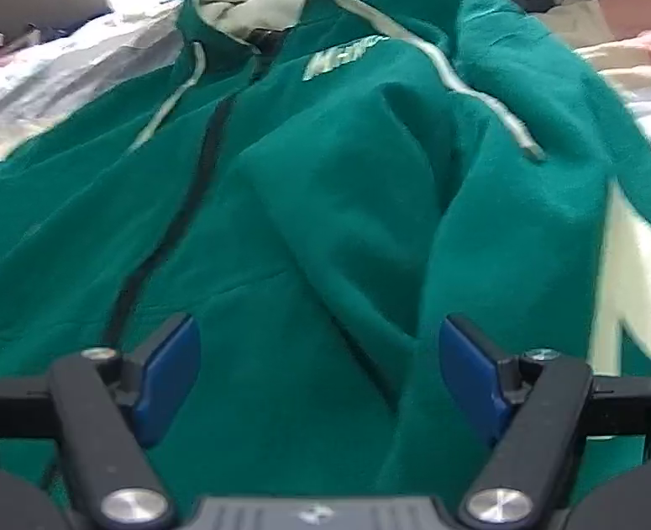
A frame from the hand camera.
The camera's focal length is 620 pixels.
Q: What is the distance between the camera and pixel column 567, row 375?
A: Somewhere near 0.093m.
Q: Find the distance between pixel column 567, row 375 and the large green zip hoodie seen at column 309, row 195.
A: The distance is about 0.211m.
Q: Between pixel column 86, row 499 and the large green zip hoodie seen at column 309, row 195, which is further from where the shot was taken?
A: The large green zip hoodie seen at column 309, row 195 lies farther out.
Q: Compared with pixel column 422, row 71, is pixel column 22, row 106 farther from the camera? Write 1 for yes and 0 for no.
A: 1
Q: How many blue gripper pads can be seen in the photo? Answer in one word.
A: Two
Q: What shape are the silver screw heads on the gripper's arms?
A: The silver screw heads are round.
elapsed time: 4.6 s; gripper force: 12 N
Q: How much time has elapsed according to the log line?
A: The elapsed time is 4.6 s.
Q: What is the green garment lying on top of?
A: The green garment is lying on top of pale, crumpled fabric.
